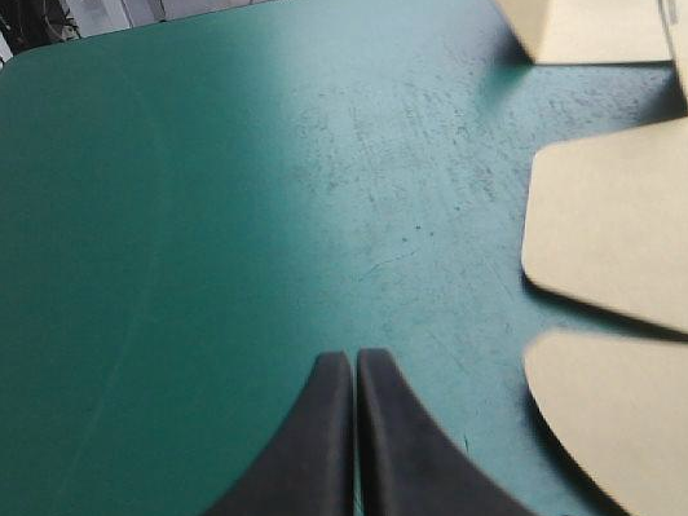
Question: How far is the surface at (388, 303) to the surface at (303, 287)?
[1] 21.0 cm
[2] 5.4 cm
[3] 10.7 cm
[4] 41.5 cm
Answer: 2

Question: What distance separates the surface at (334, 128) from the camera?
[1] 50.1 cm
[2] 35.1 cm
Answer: 1

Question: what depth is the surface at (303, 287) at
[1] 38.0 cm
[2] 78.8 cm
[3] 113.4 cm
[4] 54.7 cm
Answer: 1

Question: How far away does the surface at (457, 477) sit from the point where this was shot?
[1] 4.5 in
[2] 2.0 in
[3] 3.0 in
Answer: 3

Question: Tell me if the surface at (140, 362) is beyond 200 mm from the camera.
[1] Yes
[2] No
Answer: 1

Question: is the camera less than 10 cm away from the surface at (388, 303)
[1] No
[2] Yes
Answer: 1

